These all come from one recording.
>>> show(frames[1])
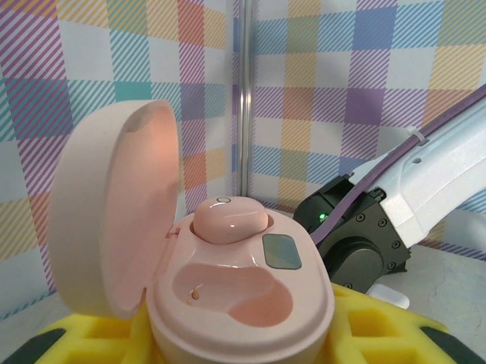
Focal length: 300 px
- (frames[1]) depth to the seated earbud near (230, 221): 0.08 m
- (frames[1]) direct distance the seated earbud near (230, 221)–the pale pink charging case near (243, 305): 0.02 m
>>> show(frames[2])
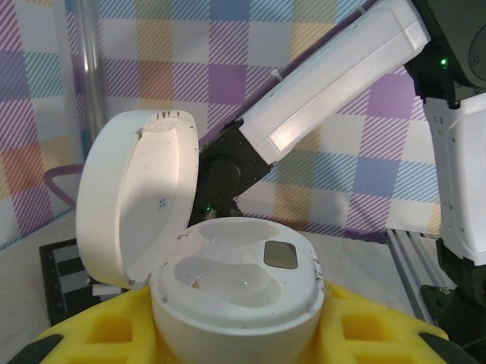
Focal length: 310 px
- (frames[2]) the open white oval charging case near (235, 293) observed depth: 0.06 m
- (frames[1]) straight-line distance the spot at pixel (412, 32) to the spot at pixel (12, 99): 0.78 m
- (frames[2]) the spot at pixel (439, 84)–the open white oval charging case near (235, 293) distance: 0.33 m
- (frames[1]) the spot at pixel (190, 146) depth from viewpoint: 0.77 m
